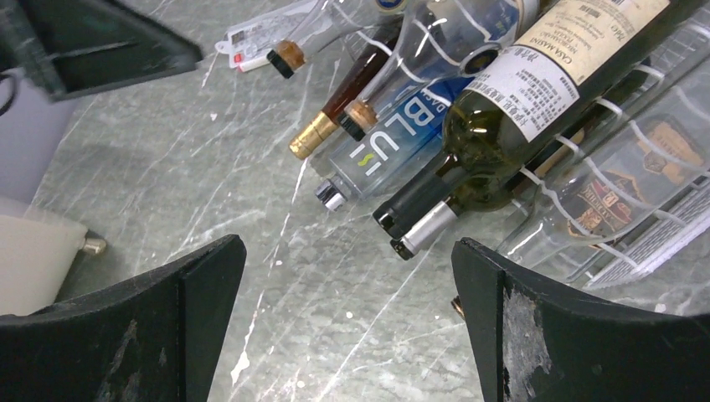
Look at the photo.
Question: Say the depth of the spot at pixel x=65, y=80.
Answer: 21.8 cm

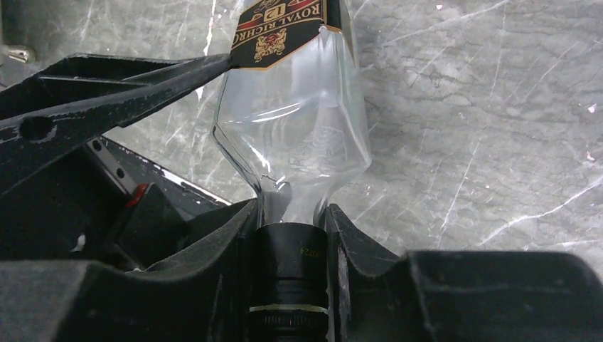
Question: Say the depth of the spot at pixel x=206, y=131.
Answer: 35.7 cm

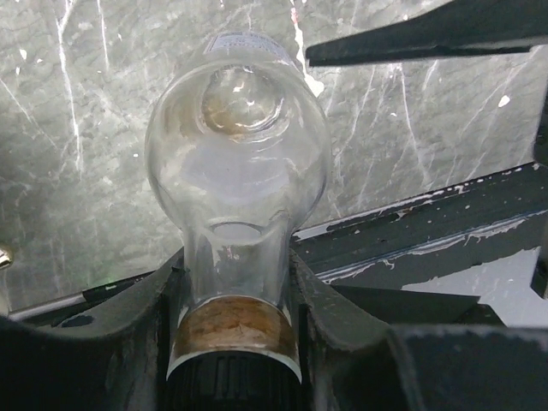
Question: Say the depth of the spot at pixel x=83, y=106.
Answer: 27.2 cm

